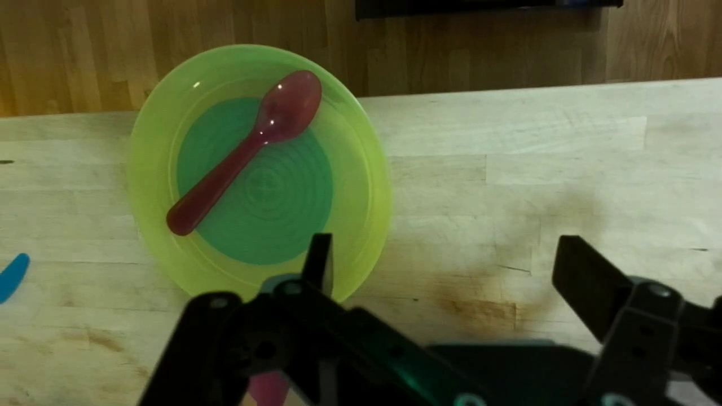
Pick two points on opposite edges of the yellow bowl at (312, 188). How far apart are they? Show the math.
Actual size ≈ 18.3 cm
Opposite edges: (127, 172), (387, 172)
Size in pixels = 387 - 127 = 260 px
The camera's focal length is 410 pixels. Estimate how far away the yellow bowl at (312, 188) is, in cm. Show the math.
Distance from the camera = focal length · actual size / size in pixels = 410 · 18.3 / 260 = 28.9 cm
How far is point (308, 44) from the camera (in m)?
1.199
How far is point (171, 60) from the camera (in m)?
1.294
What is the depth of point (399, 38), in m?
1.145
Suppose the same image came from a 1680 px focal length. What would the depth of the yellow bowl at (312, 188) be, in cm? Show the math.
Distance from the camera = focal length · actual size / size in pixels = 1680 · 18.3 / 260 = 118.2 cm
